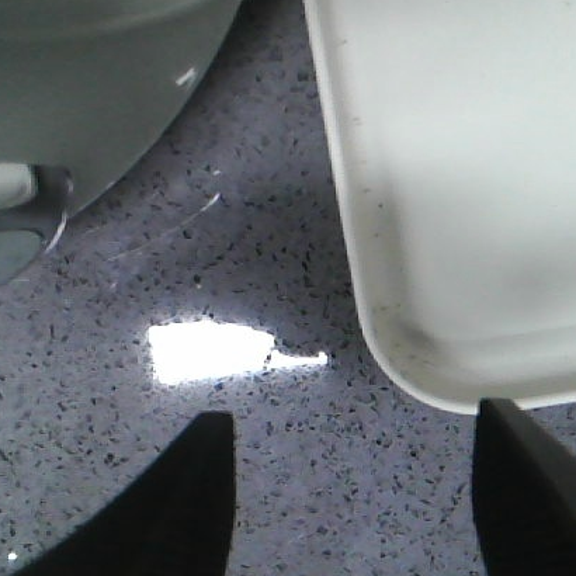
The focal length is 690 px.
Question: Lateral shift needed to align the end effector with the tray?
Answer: 0.063 m right

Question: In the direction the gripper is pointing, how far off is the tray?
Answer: 0.084 m

